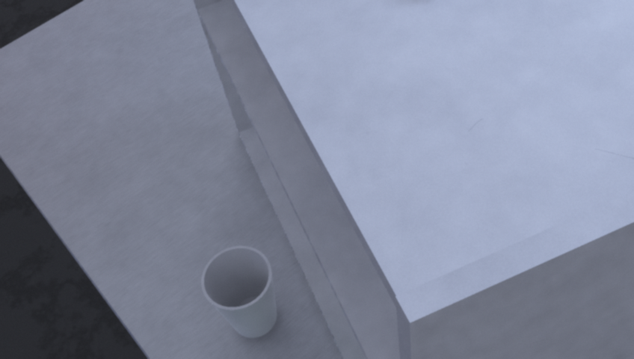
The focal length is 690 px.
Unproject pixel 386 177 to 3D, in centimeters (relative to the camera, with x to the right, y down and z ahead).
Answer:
(3.4, -0.1, 33.4)

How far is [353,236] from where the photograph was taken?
0.564 metres

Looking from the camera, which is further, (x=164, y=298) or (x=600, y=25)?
(x=164, y=298)

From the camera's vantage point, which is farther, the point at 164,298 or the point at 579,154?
the point at 164,298

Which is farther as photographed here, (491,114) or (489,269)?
(491,114)

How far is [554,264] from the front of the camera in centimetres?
30.3

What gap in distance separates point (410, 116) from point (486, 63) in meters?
0.054

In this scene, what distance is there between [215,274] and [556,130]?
0.472 meters

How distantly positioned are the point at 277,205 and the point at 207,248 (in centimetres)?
10.1

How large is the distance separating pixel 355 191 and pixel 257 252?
403 mm

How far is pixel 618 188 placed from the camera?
31.4 centimetres

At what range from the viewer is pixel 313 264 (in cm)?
79.7

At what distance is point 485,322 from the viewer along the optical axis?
1.060 ft

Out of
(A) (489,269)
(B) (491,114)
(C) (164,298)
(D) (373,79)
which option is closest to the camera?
(A) (489,269)

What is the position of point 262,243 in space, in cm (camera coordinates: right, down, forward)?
(-6.6, 7.8, 83.9)

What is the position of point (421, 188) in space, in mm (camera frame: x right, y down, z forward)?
(50, 4, 328)

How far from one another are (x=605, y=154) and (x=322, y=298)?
1.592 feet

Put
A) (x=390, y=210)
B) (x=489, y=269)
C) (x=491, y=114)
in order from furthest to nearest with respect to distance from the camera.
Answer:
(x=491, y=114) > (x=390, y=210) > (x=489, y=269)

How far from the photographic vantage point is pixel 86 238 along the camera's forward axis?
0.876 meters

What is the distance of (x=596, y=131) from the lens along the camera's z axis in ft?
1.097

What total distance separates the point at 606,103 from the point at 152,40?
0.862m

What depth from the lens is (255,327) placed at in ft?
2.423

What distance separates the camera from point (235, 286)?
30.29 inches
